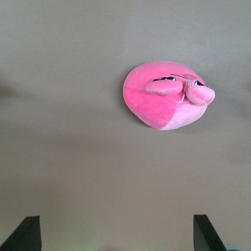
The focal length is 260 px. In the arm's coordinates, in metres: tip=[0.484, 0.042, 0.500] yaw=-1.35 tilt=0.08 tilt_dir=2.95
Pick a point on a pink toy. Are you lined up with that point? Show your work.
Pink toy: pixel (164, 95)
Spot straight below the gripper: (134, 111)
Offset right in the picture ≈ 0.061 m
Offset up in the picture ≈ 0.051 m
Picture right, in the arm's axes = (cos(yaw), sin(yaw)) = (cos(-1.35), sin(-1.35)) = (0.219, -0.976)
Picture up, in the arm's axes = (-sin(yaw), cos(yaw)) = (0.976, 0.219)
Move = offset right * picture right + offset up * picture up = 0.061 * (0.219, -0.976) + 0.051 * (0.976, 0.219) = (0.063, -0.048) m
Goal = tip + move = (0.484, 0.042) + (0.063, -0.048) = (0.547, -0.006) m
Distance to move = sqrt(0.063^2 + (-0.048)^2) = 0.079 m
Lined up (within 0.02 m)? 0.079 >= 0.02, so no
